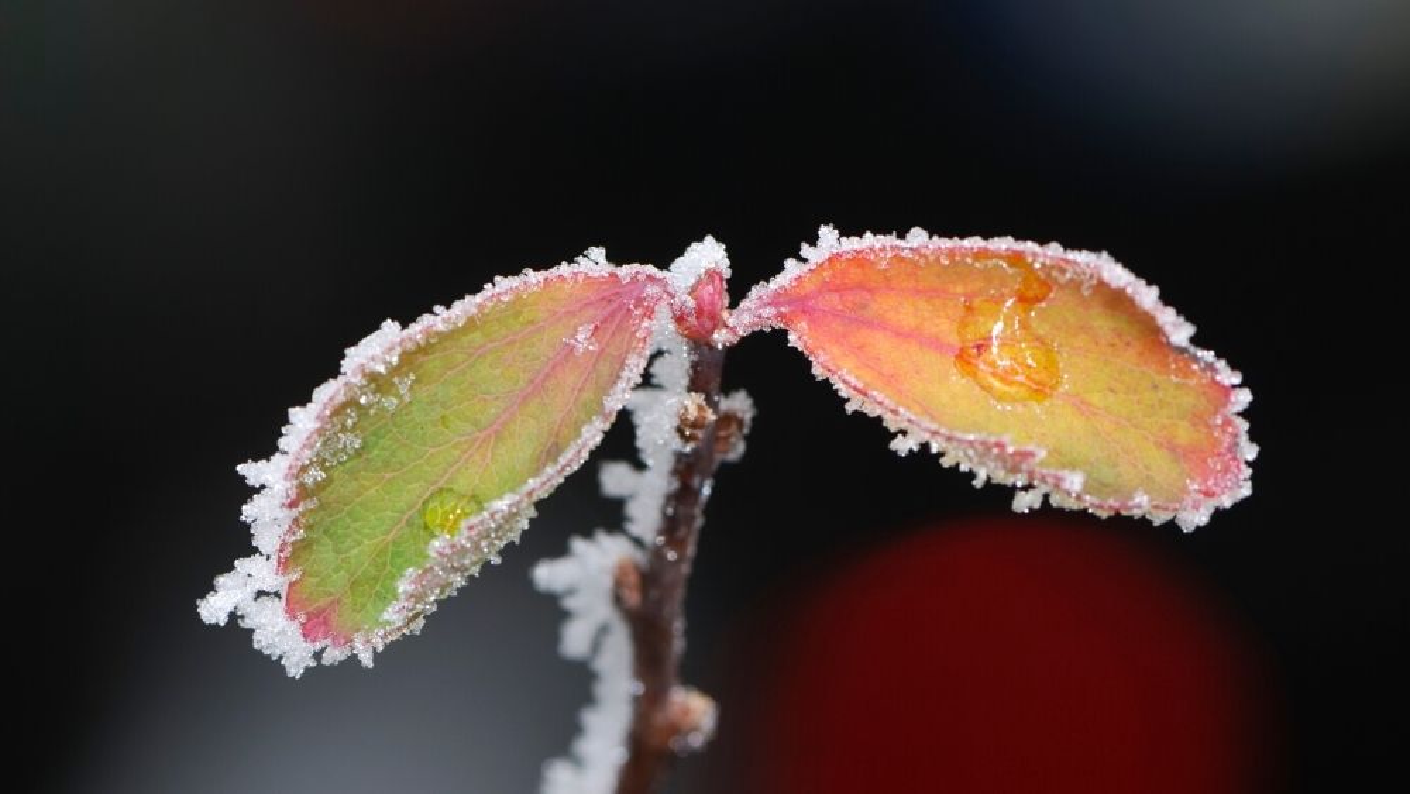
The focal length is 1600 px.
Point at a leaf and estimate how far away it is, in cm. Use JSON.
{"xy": [1018, 367], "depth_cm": 6.0}
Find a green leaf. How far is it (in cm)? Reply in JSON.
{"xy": [434, 457], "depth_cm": 5.9}
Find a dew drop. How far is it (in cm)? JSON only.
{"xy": [1008, 341], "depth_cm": 6.1}
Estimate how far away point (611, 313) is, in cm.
6.1
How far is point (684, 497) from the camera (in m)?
0.07
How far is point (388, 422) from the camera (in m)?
0.06
